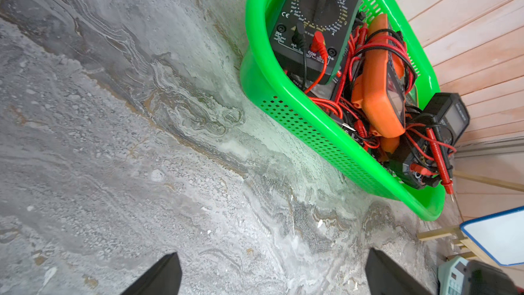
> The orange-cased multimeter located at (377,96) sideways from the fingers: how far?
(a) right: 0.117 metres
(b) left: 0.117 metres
a
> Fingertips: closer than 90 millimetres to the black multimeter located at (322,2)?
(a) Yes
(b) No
b
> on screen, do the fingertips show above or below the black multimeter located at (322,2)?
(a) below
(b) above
a
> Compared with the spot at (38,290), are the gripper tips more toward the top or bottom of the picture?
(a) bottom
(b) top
b
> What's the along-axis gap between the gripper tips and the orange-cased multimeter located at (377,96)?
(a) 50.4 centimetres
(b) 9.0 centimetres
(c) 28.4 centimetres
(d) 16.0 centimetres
d
